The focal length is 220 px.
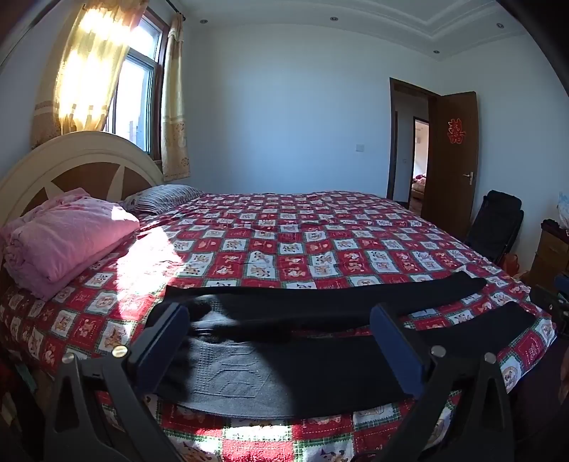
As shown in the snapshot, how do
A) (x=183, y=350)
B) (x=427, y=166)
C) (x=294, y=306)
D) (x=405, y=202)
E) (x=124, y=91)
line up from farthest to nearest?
(x=405, y=202) → (x=427, y=166) → (x=124, y=91) → (x=294, y=306) → (x=183, y=350)

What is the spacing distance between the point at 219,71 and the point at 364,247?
252.4 cm

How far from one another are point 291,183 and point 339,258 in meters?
1.963

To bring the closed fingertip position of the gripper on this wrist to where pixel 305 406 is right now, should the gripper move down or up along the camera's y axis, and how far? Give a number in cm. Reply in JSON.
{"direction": "down", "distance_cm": 19.5}

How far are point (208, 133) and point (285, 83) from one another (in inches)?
42.08

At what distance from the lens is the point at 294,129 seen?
7.345 ft

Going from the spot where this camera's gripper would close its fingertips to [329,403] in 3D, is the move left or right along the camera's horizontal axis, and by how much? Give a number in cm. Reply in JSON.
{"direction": "right", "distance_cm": 7.3}

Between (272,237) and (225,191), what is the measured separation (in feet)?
6.119

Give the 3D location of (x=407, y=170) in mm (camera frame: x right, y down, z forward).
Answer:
(2760, -1543, 3872)

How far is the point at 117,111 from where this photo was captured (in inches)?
41.57

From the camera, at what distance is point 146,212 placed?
3.636 ft

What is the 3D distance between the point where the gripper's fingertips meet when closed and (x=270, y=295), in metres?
0.335

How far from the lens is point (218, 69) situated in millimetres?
1881

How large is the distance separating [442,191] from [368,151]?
120.6cm

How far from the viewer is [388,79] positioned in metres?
1.926

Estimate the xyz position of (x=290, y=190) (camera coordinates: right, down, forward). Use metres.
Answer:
(0.146, -0.614, 2.501)

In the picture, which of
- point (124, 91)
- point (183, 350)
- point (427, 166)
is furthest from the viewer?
point (427, 166)

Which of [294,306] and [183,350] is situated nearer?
[183,350]

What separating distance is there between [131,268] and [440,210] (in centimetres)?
328.2

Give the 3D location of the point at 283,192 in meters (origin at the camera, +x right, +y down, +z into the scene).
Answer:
(0.067, -0.584, 2.507)

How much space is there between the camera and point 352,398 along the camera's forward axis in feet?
0.793

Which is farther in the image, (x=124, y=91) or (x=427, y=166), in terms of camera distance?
(x=427, y=166)

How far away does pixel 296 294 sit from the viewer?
1.543 ft

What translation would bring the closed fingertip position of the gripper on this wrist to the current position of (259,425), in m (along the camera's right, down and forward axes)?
(-0.025, 0.219, 0.092)

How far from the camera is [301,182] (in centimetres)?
247.3

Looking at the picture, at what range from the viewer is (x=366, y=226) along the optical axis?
94.8cm

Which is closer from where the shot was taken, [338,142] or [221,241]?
[221,241]
